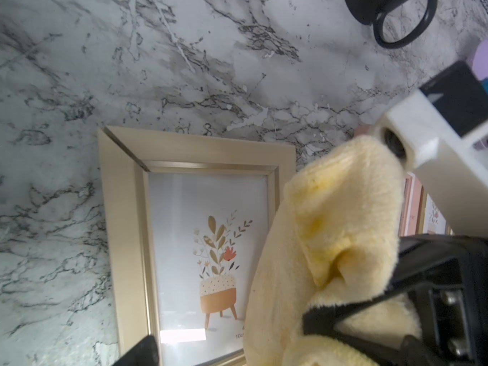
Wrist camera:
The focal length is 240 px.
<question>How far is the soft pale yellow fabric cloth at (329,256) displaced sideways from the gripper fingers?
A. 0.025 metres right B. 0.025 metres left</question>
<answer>A.</answer>
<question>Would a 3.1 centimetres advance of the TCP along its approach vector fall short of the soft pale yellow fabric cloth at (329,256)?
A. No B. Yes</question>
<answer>A.</answer>
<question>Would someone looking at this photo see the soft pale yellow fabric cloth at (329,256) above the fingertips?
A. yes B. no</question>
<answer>A.</answer>
